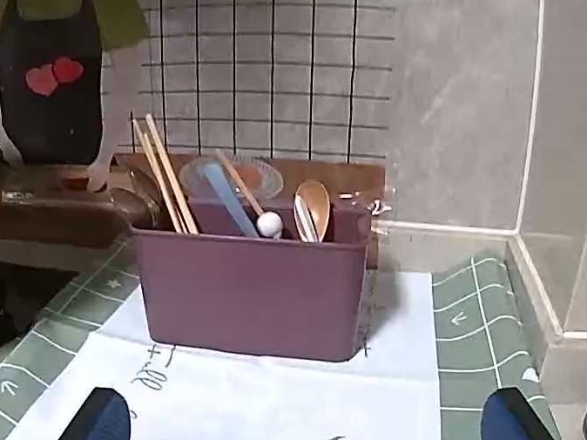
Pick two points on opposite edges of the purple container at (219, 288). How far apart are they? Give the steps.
True size ≈ 17.9 cm
Edges: (138, 265), (363, 283)
Apparent size = sqrt((363 - 138)^2 + (283 - 265)^2) = 226 px
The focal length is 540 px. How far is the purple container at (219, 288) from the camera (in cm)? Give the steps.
Depth = focal length * true size / apparent size = 540 * 17.9 / 226 = 42.8 cm
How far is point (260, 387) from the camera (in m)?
0.40
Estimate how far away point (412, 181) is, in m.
0.54
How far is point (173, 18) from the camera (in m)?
0.51
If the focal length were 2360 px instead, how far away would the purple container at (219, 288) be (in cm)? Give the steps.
Depth = focal length * true size / apparent size = 2360 * 17.9 / 226 = 186.9 cm
